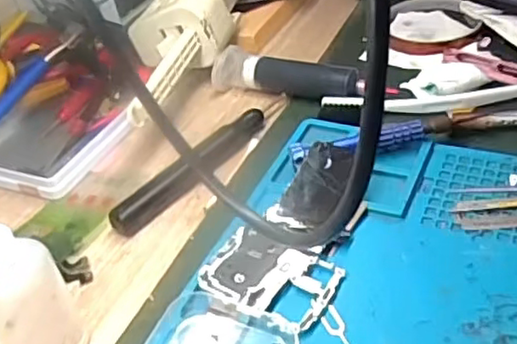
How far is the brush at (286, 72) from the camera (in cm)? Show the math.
Edges: (212, 66), (362, 82)
Physical span across the line of sight ≈ 11.0 cm
Apparent span = sqrt((362 - 212)^2 + (82 - 66)^2) = 151 px
Focal length ≈ 630 px
Depth = focal length * physical span / apparent span = 630 * 11.0 / 151 = 45.9 cm
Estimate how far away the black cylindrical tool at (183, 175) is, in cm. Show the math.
Edges: (114, 229), (262, 111)
Physical span across the line of sight ≈ 12.0 cm
Apparent span = sqrt((262 - 114)^2 + (229 - 111)^2) = 189 px
Depth = focal length * physical span / apparent span = 630 * 12.0 / 189 = 40.0 cm
